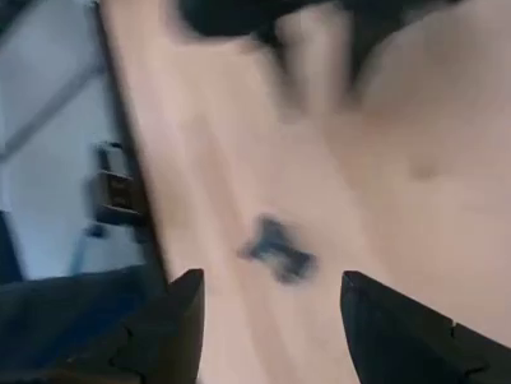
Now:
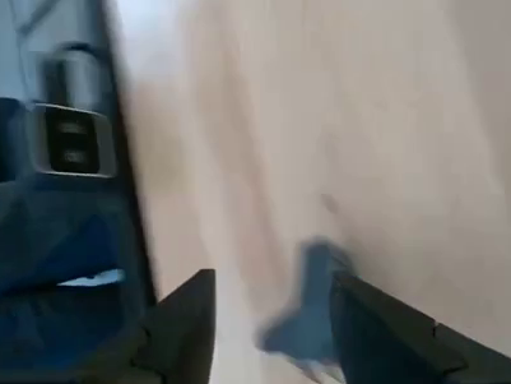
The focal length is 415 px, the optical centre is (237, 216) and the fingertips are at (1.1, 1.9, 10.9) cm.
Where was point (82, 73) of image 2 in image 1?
[119, 158]
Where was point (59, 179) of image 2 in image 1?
[113, 212]
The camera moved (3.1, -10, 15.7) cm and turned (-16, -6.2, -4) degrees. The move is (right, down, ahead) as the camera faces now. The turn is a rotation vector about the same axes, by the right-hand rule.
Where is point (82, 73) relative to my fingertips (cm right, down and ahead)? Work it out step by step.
Match in image 1: (119, 158)
Lens distortion: small
Without the rotation = (119, 158) rotated by (16, 6.2, 4) degrees = (167, 27)
Parallax in x = 167 - 82 = 85 px
Pixels from centre = 167 - 237 = -70 px
Depth = (focal length * move right - pixels from centre * move ahead) / parallax = (415 * 3.1 - (-70) * 15.7) / 85 = (1286.5 - (-1099)) / 85 = 2385.5 / 85 = 28.1 cm
Right of the camera: about -10.6 cm
Down from the camera: about -9.8 cm
Offset = (right, down, depth) - fingertips = (-10.6, -9.8, 28.1) - (1.1, 1.9, 10.9) = (-11.7, -11.7, 17.2) cm
Would the fingertips close on that exact spot? no
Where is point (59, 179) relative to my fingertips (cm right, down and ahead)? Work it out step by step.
Match in image 1: (113, 212)
Lens distortion: small
Without the rotation = (113, 212) rotated by (16, 6.2, 4) degrees = (161, 87)
Parallax in x = 161 - 59 = 102 px
Pixels from centre = 161 - 237 = -76 px
Depth = (focal length * move right - pixels from centre * move ahead) / parallax = (415 * 3.1 - (-76) * 15.7) / 102 = (1286.5 - (-1193.2)) / 102 = 2479.7 / 102 = 24.3 cm
Right of the camera = (x - centre x) * depth / focal length = (59 - 237) * 24.3 / 415 = -10.4 cm
Down from the camera = (y - centre y) * depth / focal length = (179 - 216) * 24.3 / 415 = -2.2 cm
Offset = (right, down, depth) - fingertips = (-10.4, -2.2, 24.3) - (1.1, 1.9, 10.9) = (-11.5, -4.1, 13.4) cm
Would the fingertips close on that exact spot? no
